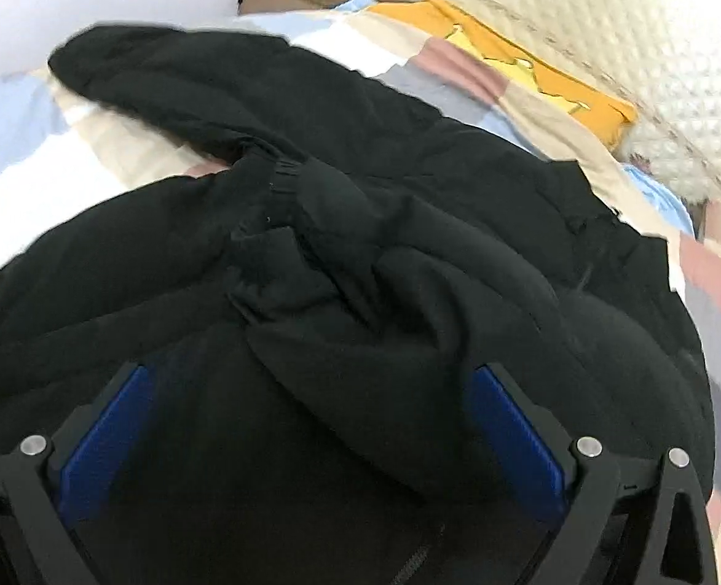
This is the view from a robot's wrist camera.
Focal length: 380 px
Operator: Could you check if the jacket near (316, 280) is closer to the camera than 40 cm? True or false?
Robot: True.
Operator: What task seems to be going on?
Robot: Probably folding or handling clothing.
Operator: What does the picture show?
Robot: A black jacket lies spread on a bed with multicoloured patterned bedding, with a yellow-orange item behind it and gripper fingers with blue pads in the foreground.
